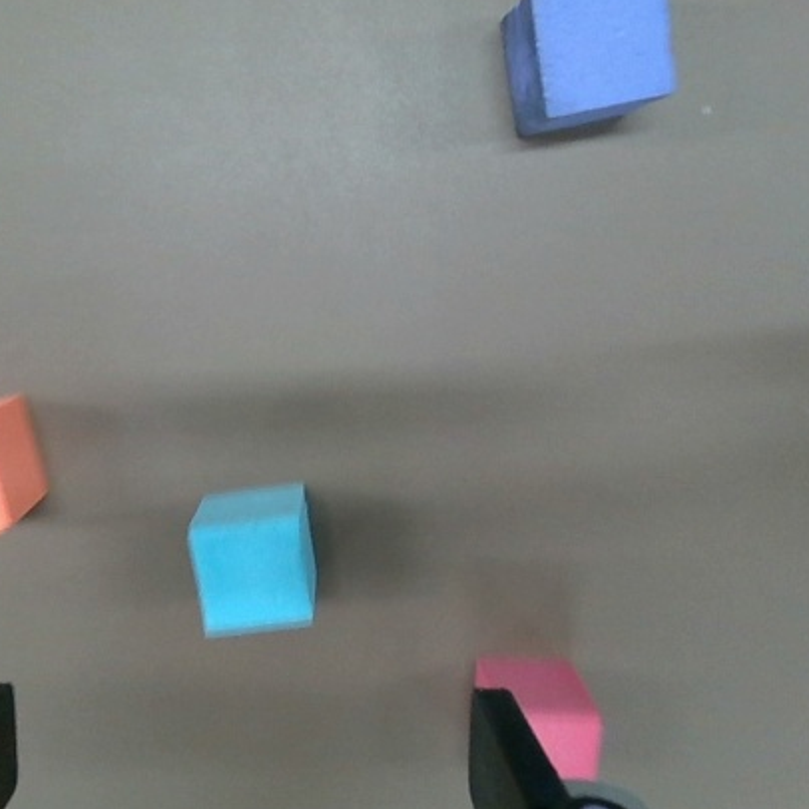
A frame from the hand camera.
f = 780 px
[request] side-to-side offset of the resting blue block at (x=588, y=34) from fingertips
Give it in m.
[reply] right: 0.142
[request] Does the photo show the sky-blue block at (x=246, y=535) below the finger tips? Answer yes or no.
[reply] No
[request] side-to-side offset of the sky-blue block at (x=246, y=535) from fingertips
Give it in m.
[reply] left: 0.015
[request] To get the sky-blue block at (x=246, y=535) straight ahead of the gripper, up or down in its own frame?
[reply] down
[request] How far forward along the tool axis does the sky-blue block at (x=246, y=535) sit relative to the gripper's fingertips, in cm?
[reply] 23.3
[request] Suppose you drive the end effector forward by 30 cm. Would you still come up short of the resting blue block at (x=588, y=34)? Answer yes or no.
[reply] No
